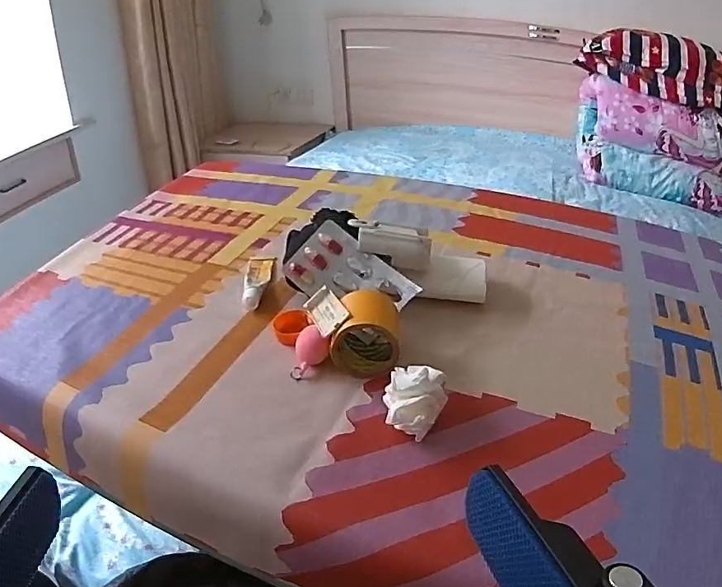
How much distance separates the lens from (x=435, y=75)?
1.940 metres

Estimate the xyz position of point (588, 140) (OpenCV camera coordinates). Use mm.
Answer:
(802, -533, 1578)

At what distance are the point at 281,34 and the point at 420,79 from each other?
2.203ft

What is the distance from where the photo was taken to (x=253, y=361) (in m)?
0.362

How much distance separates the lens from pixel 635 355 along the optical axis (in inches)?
14.16

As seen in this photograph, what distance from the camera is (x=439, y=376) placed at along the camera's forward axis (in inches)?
11.94

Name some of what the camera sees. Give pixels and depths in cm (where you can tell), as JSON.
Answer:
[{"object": "yellow tape roll", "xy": [365, 328], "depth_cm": 32.5}, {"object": "crumpled white tissue", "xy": [414, 398], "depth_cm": 29.5}, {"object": "orange cap", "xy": [293, 326]}, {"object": "ointment tube", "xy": [258, 282], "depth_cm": 44.6}]

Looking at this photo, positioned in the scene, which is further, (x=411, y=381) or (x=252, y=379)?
(x=252, y=379)

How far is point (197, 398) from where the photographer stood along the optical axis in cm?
33.0

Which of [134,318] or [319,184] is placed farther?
[319,184]

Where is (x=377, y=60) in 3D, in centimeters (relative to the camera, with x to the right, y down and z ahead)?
(10.2, -98.6, 199.0)

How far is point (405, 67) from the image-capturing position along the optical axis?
1.967 m

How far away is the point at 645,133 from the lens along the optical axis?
4.365 ft

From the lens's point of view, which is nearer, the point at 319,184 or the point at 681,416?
the point at 681,416

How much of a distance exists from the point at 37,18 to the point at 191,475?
1873 mm

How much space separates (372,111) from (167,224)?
1.731 meters

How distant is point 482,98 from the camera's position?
1.922 metres

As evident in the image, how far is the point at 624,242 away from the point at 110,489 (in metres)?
0.554
